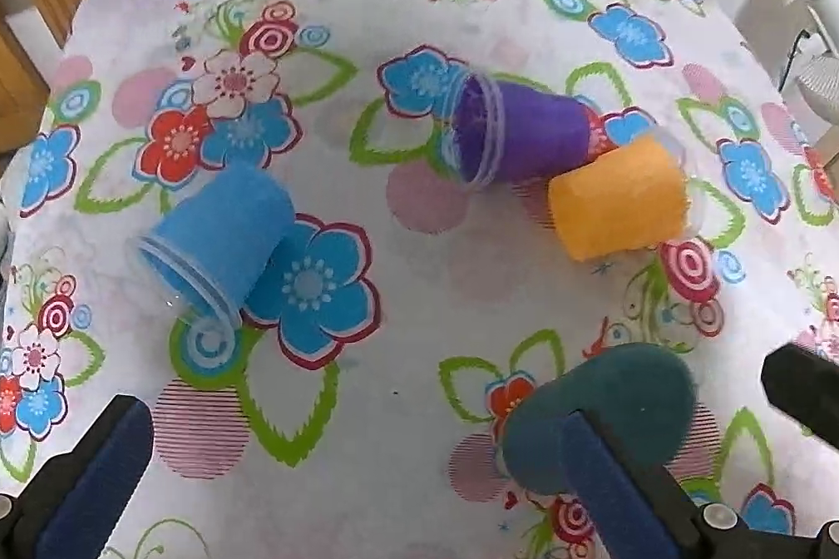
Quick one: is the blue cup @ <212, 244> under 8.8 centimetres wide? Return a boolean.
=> true
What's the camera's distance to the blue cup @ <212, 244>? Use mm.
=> 248
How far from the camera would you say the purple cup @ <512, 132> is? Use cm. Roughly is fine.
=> 27
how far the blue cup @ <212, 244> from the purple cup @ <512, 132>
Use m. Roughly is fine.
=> 0.18
